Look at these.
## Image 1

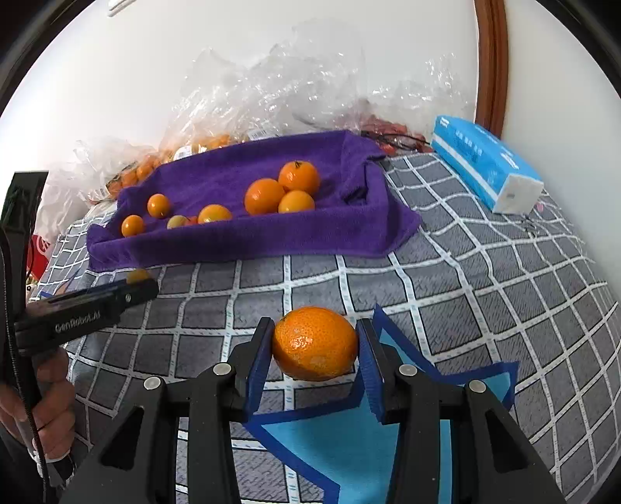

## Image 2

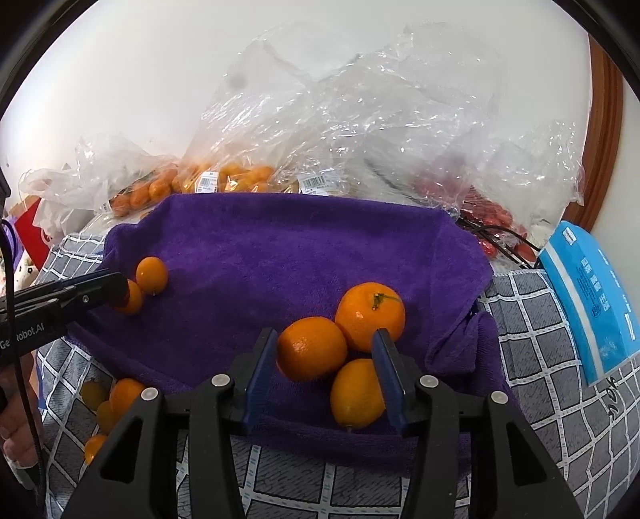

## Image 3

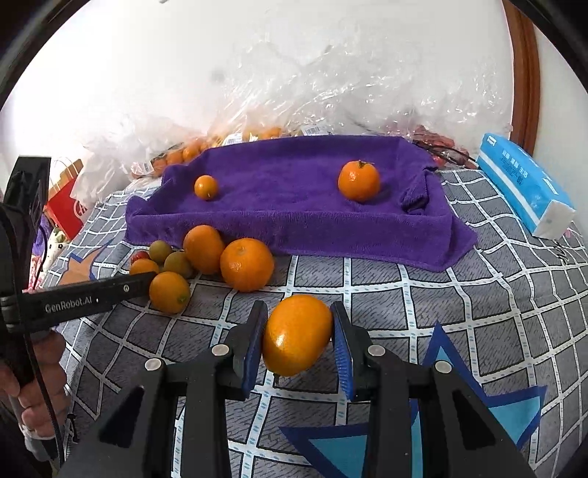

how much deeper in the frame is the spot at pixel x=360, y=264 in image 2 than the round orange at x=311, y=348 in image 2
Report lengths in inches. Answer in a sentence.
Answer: Measured from the camera, the spot at pixel x=360, y=264 in image 2 sits behind the round orange at x=311, y=348 in image 2 by 3.7 inches.
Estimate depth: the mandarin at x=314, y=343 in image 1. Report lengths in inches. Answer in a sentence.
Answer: The z-distance from the camera to the mandarin at x=314, y=343 in image 1 is 3.8 inches.
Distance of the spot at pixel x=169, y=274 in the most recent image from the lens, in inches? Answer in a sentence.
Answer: The distance from the camera to the spot at pixel x=169, y=274 in the most recent image is 6.1 inches.
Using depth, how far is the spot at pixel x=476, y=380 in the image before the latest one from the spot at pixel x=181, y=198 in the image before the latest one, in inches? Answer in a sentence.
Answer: In the real scene, the spot at pixel x=476, y=380 in the image before the latest one and the spot at pixel x=181, y=198 in the image before the latest one are separated by 13.2 inches, point to point.
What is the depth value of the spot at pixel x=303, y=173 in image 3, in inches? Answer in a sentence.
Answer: Measured from the camera, the spot at pixel x=303, y=173 in image 3 is 11.4 inches away.
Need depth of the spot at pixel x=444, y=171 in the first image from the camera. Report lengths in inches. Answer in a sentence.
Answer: The z-distance from the camera to the spot at pixel x=444, y=171 in the first image is 9.9 inches.
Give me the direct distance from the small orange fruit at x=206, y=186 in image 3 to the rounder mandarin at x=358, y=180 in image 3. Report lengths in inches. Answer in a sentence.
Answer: The direct distance between the small orange fruit at x=206, y=186 in image 3 and the rounder mandarin at x=358, y=180 in image 3 works out to 7.2 inches.
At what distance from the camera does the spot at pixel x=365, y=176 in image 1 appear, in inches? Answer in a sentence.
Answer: Along the camera's viewing axis, the spot at pixel x=365, y=176 in image 1 is 8.6 inches out.
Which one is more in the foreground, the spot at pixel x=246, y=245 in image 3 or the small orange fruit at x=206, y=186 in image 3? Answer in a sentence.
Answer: Of the spot at pixel x=246, y=245 in image 3 and the small orange fruit at x=206, y=186 in image 3, the shallower in depth is the spot at pixel x=246, y=245 in image 3.
